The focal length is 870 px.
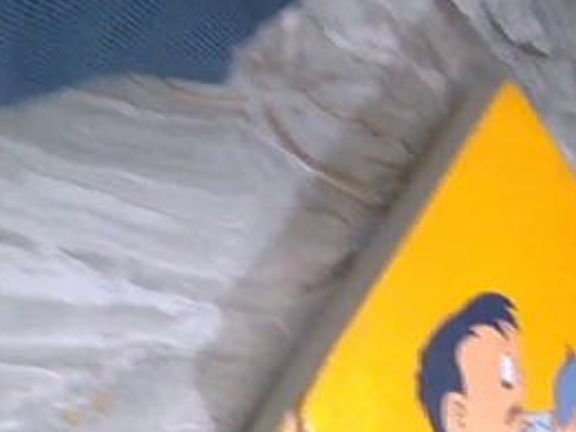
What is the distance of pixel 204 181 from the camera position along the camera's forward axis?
0.714 ft

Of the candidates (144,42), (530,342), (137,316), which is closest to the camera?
(144,42)

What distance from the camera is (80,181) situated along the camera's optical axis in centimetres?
19.5

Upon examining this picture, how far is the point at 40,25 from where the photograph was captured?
0.127 meters

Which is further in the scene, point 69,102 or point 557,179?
point 557,179

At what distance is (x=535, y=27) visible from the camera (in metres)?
0.312

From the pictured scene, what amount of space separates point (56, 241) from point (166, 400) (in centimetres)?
4.8

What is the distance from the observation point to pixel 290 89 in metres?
0.237

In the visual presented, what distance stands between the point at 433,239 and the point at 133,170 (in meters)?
0.092

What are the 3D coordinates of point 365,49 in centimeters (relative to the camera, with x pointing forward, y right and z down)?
(25.6, 2.3, -4.9)

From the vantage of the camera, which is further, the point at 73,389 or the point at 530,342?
the point at 530,342

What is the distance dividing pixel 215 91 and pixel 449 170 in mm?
77

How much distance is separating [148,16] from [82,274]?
0.073 metres

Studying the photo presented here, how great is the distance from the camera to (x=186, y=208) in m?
0.214

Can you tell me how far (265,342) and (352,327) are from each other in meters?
0.023

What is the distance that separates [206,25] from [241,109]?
0.213 ft

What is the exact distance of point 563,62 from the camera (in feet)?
1.058

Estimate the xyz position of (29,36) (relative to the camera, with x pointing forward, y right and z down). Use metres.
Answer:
(0.128, -0.039, -0.027)

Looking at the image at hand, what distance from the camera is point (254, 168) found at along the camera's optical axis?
0.749ft

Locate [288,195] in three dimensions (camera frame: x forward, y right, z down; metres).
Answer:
(0.235, 0.000, -0.006)

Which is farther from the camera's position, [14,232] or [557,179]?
[557,179]

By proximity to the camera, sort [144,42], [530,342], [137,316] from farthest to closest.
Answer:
[530,342] > [137,316] > [144,42]

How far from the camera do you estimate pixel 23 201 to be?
0.612ft
